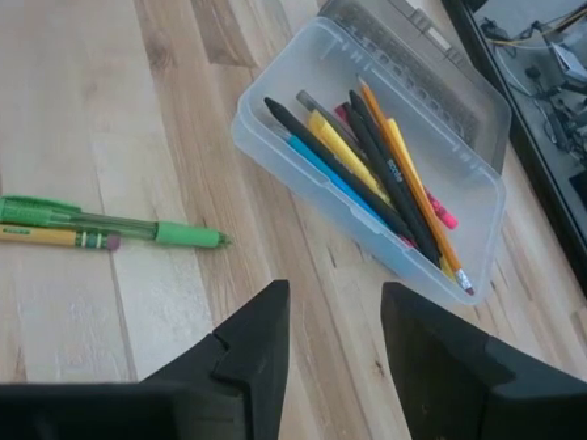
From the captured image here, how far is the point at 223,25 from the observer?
327 mm

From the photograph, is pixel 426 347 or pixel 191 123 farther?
pixel 191 123

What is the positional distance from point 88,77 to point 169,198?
87 mm

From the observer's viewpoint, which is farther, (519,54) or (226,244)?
(519,54)

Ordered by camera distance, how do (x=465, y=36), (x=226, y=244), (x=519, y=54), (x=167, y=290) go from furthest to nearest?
(x=519, y=54)
(x=465, y=36)
(x=226, y=244)
(x=167, y=290)

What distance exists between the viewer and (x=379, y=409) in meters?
0.261

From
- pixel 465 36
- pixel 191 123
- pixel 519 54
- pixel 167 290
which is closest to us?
pixel 167 290

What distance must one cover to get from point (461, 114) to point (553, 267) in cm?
18.3

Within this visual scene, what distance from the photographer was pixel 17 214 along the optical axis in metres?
0.197

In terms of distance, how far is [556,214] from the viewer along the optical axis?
45.6 cm

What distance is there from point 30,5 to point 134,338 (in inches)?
8.09

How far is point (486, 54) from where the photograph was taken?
0.505m

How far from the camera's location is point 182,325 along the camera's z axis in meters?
0.222

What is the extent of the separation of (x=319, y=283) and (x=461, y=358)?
211mm

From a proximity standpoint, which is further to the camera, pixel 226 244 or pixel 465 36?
pixel 465 36

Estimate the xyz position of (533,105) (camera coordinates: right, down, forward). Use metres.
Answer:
(1.492, -0.712, 2.615)

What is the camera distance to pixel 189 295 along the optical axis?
231 millimetres

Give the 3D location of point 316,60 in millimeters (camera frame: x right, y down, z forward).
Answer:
(18, -126, 337)

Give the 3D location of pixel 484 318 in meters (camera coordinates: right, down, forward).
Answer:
(0.156, 0.081, 0.345)

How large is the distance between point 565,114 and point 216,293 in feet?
10.310

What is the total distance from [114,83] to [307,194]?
13.8 centimetres

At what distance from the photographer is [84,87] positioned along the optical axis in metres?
0.248

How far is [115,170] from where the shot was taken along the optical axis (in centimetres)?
23.8
